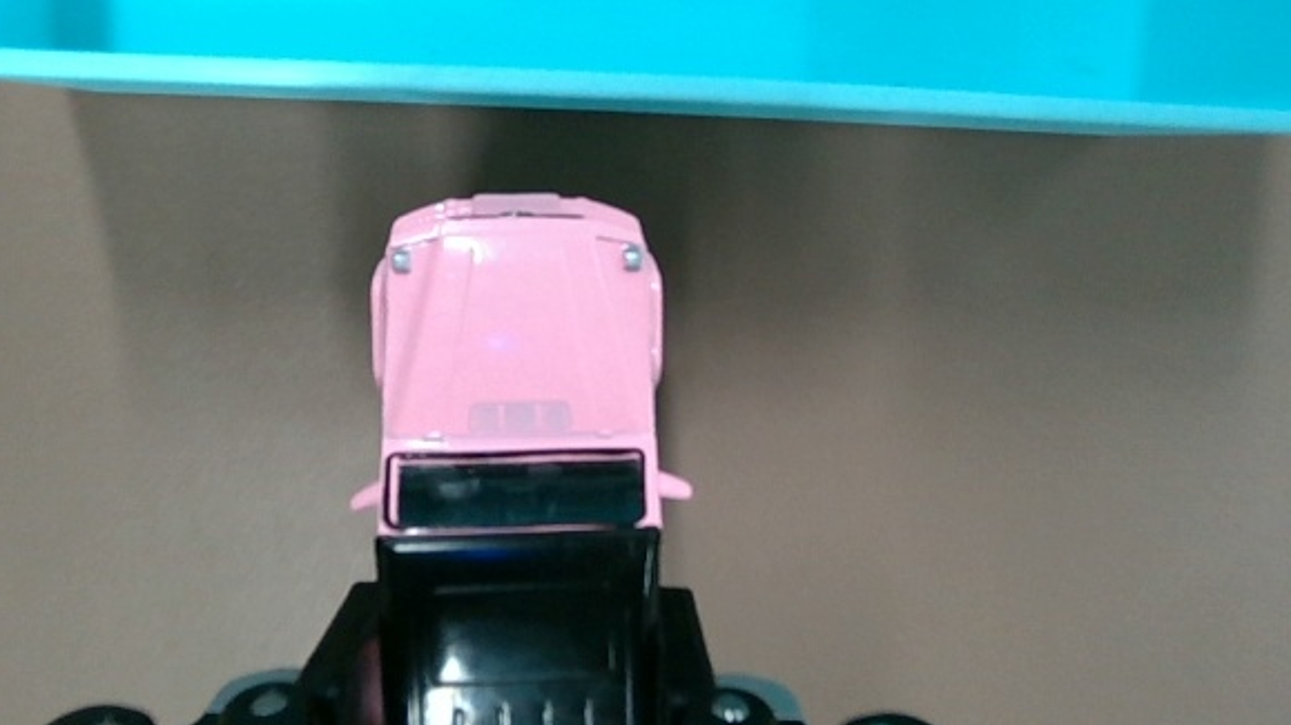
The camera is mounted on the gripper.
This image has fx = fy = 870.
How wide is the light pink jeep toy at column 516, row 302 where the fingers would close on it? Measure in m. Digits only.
0.048
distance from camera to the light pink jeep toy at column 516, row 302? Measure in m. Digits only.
0.145
